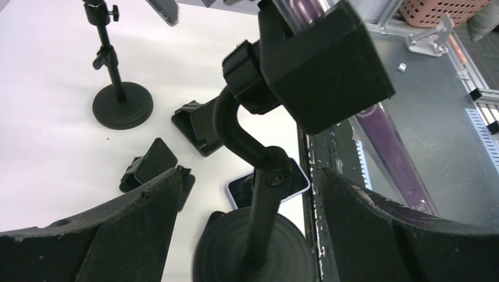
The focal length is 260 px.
If this picture were projected onto a screen, which side would the round-base stand at (120, 116) be on for the audience in front: right or left?
1) right
2) left
Answer: 2
Where, right or left, would the round-base stand at (120, 116) be in a left-right mirrored copy of the picture?
1) left
2) right
Answer: 2
